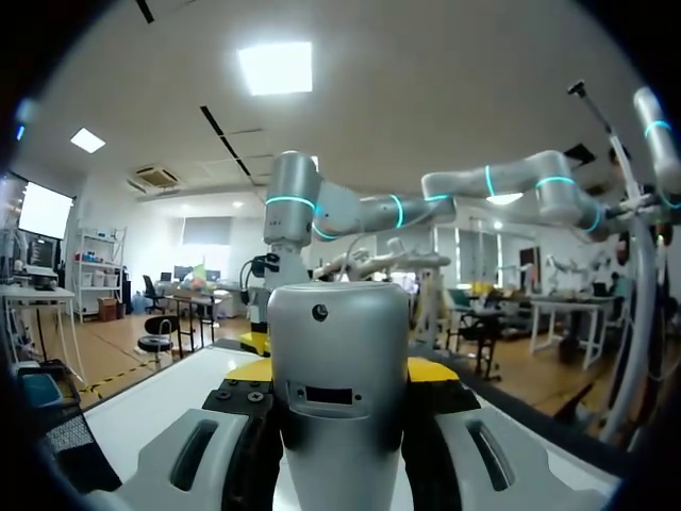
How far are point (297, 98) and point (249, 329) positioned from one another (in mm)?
3806

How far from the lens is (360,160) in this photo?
2959 millimetres

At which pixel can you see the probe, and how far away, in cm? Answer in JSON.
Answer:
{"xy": [338, 362], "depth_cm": 6.5}

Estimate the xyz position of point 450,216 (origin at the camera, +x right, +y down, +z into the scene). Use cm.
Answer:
(32.6, -14.5, 64.0)

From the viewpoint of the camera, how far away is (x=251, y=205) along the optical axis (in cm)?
437.8

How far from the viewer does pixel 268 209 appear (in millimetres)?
404

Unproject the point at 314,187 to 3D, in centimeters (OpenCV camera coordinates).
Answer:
(-6.2, -14.9, 42.5)

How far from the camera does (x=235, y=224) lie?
4.696 m

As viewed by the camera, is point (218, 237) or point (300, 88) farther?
point (218, 237)

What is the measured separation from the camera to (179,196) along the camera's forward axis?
3.490m

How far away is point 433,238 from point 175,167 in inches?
207.74

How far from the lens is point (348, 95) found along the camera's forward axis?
168.6cm

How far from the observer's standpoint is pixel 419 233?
4726 mm

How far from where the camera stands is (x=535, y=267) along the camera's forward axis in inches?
155.80

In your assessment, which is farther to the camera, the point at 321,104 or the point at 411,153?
the point at 411,153

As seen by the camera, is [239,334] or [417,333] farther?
[239,334]

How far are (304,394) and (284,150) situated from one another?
3.144 meters

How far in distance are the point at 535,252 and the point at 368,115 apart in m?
4.933
